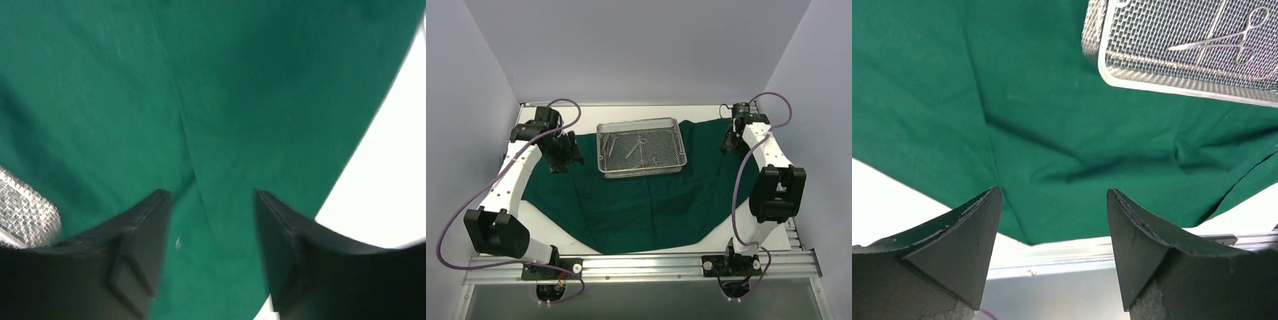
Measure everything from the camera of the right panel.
From the look of it, the drape at [1018, 120] is 311mm from the camera.
The segment joining the surface at [980, 35] and the drape at [1018, 120] has a length of 98mm.
In the real scene, the surface at [984, 37] and the surface at [1246, 116] are separated by 418mm, point to point.
Along the optical axis, the surface at [1246, 116] is offset behind the surface at [1216, 20] by 110mm.
